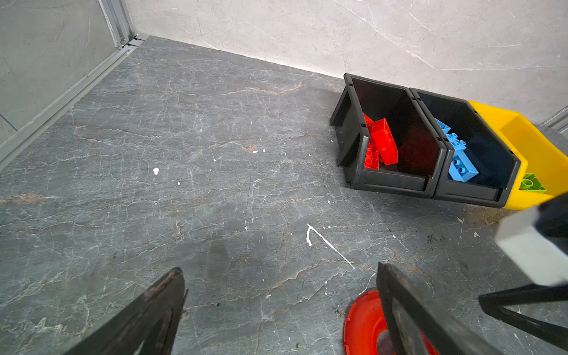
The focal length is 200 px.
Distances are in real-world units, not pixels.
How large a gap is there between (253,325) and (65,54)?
51.2 cm

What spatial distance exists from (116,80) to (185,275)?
33.2cm

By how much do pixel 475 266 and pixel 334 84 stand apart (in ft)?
1.276

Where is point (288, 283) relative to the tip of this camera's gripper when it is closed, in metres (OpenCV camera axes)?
(0.006, 0.061, 0.112)

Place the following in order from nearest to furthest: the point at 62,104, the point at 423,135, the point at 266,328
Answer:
1. the point at 266,328
2. the point at 423,135
3. the point at 62,104

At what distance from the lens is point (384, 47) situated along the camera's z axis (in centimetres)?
47.2

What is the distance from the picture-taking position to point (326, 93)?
43.5 cm

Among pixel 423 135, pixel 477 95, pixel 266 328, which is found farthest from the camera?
pixel 477 95

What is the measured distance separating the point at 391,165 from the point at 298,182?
0.560 ft

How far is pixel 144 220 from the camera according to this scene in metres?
0.216

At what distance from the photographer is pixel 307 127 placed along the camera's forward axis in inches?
14.09

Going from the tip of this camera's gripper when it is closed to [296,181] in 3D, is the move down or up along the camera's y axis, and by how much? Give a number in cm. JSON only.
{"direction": "up", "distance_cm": 3.3}

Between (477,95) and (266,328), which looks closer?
(266,328)

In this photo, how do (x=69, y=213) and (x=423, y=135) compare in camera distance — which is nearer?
(x=69, y=213)

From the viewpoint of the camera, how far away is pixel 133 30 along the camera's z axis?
0.456 metres

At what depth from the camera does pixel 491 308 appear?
0.613 ft

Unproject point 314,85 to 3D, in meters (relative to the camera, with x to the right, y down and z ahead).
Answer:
(0.069, -0.174, 0.445)

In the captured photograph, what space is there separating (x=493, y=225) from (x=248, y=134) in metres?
0.405

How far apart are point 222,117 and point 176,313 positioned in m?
0.285

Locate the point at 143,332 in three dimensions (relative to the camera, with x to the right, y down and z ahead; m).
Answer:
(-0.047, 0.052, 0.067)

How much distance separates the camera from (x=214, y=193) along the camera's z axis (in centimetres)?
24.9

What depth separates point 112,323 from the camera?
0.198 feet

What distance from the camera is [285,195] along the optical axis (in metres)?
0.266

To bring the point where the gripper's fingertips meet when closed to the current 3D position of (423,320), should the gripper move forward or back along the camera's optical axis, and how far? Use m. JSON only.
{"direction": "back", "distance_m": 0.026}

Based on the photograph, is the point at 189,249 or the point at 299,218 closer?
the point at 189,249

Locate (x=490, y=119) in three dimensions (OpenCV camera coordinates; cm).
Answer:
(39.9, -8.8, 38.3)

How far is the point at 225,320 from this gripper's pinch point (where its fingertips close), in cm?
12.6
